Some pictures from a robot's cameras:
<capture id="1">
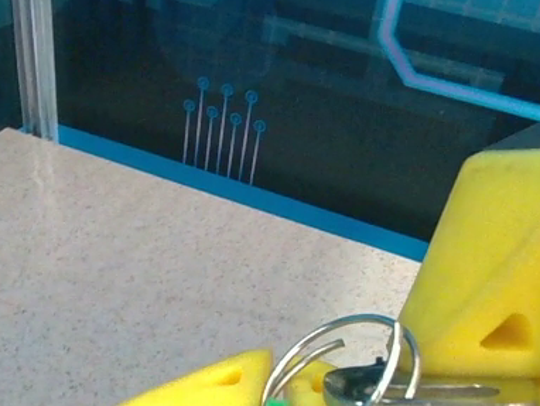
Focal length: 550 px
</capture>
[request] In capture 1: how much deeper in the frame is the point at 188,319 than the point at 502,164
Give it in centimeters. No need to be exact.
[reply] 49 cm
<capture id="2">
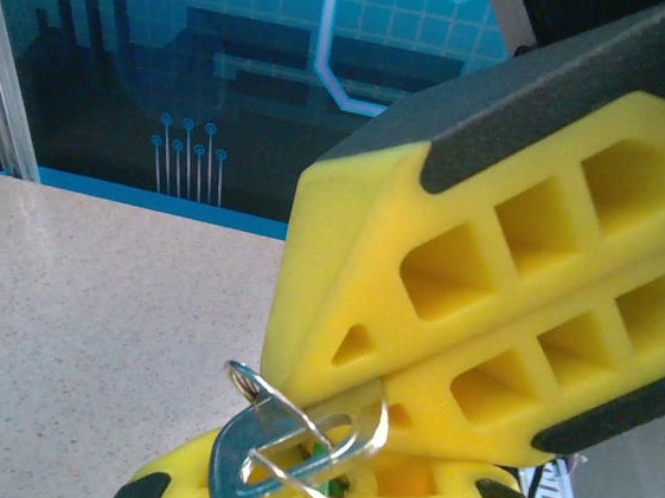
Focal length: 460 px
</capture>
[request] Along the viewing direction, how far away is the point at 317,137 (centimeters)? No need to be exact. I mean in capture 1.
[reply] 74 cm
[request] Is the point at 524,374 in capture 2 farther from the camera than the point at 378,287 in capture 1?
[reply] nope
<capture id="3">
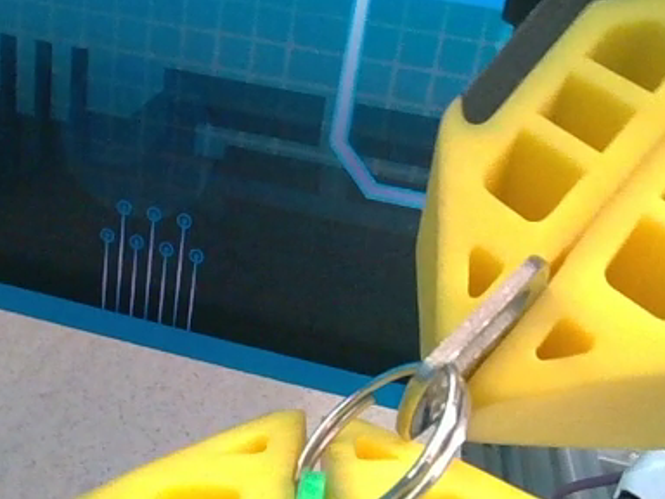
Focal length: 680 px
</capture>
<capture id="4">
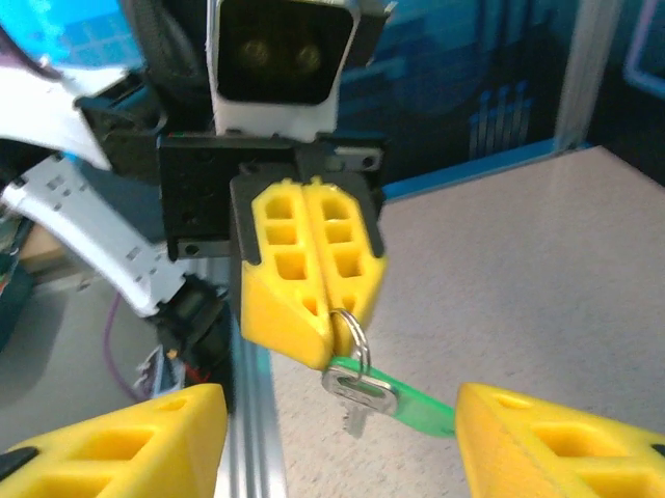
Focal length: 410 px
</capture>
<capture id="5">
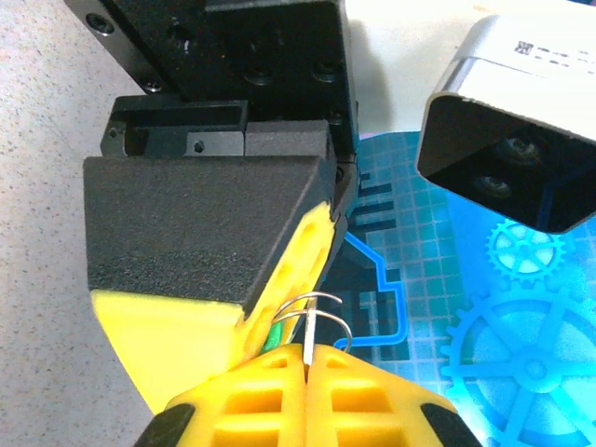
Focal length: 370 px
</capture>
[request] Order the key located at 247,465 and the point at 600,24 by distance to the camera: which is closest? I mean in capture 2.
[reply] the key located at 247,465
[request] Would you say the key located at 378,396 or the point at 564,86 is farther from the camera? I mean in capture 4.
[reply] the point at 564,86
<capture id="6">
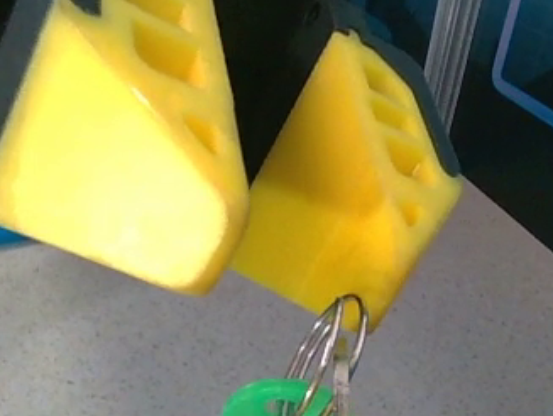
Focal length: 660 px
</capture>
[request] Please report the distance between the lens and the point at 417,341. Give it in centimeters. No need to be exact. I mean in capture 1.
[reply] 7 cm
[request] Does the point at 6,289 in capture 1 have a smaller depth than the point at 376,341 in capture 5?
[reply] yep
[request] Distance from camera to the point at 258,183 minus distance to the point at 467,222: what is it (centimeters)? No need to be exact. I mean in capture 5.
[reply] -64 cm
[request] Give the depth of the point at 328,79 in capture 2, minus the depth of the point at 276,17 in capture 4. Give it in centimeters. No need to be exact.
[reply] 52 cm
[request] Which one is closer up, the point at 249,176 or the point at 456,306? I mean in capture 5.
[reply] the point at 249,176
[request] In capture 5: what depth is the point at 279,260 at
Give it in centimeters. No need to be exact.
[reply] 8 cm
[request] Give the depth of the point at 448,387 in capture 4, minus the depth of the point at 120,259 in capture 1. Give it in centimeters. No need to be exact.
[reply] -13 cm
